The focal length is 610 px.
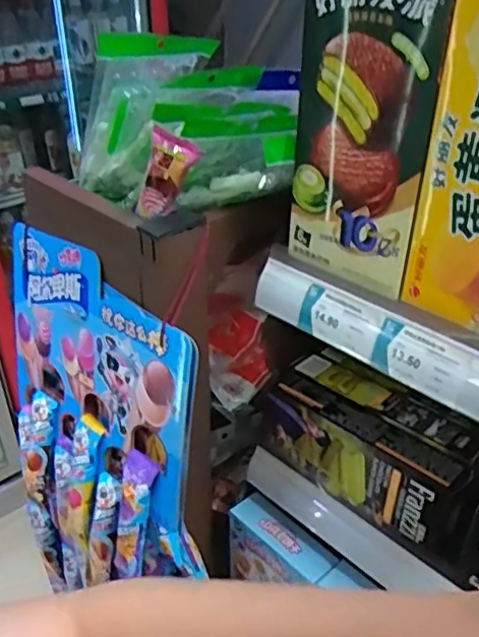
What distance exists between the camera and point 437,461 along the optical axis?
1.667ft

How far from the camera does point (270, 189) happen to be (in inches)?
19.96

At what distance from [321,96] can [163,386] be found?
26.6 cm

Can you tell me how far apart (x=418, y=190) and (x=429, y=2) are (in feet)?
0.37

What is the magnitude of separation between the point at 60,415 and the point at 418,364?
394mm

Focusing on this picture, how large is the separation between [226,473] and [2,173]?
112.4 cm

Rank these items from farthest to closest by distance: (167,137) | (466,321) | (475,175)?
1. (167,137)
2. (466,321)
3. (475,175)

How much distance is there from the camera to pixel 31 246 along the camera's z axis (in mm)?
645

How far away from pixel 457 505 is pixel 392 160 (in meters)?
0.28

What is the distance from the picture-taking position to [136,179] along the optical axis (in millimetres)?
592

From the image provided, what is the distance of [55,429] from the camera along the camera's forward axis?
660mm

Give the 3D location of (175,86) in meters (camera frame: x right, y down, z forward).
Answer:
(-0.054, -0.196, 0.524)

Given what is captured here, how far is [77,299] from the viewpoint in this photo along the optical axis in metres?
0.59

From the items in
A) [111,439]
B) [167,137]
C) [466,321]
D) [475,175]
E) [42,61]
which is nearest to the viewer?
[475,175]

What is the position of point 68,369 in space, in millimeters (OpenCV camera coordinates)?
(-176, 53, 623)

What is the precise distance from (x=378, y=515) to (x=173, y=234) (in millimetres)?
313

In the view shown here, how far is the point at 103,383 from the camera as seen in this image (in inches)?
22.93

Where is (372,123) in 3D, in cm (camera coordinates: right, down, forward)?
(9.1, -13.4, 42.5)

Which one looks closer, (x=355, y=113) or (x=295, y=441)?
(x=355, y=113)

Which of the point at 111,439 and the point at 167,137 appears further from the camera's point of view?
the point at 111,439

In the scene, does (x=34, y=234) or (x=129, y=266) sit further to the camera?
(x=34, y=234)

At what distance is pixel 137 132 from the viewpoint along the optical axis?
56.0 centimetres

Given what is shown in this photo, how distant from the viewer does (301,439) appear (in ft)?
1.93
